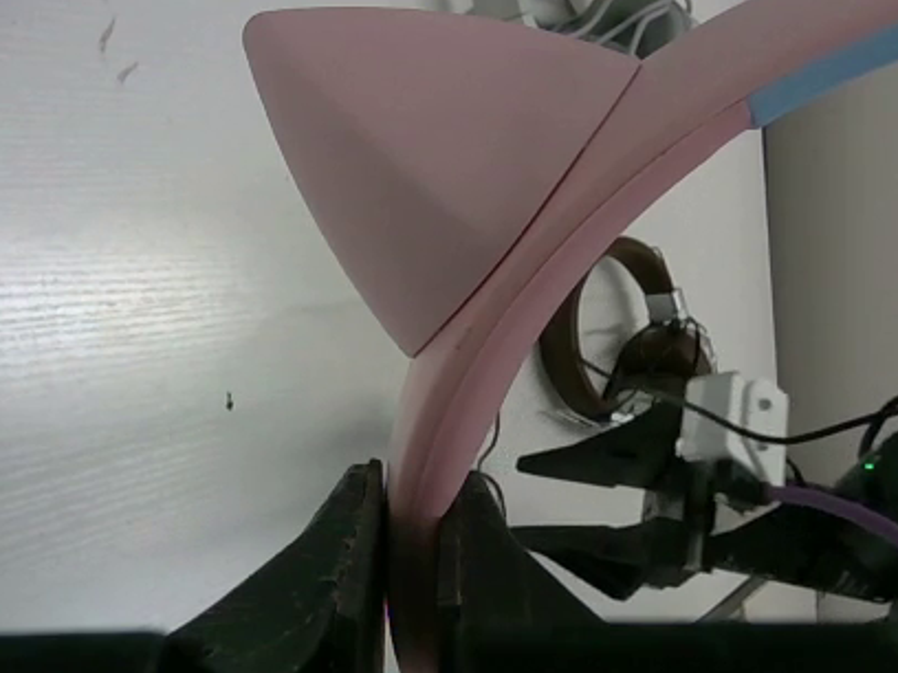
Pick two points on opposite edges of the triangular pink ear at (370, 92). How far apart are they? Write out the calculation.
Real size ≈ 4.3 cm
Endpoints: (267, 14), (532, 215)
Size in the image = sqrt((532 - 267)^2 + (215 - 14)^2) = 333 px
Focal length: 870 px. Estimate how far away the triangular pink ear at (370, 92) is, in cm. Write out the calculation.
Depth = focal length * real size / size in the image = 870 * 4.3 / 333 = 11.2 cm
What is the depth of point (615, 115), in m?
0.105
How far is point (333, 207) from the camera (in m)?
0.114
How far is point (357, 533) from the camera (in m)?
0.111
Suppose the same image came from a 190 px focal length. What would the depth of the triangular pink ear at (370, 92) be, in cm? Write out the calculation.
Depth = focal length * real size / size in the image = 190 * 4.3 / 333 = 2.5 cm
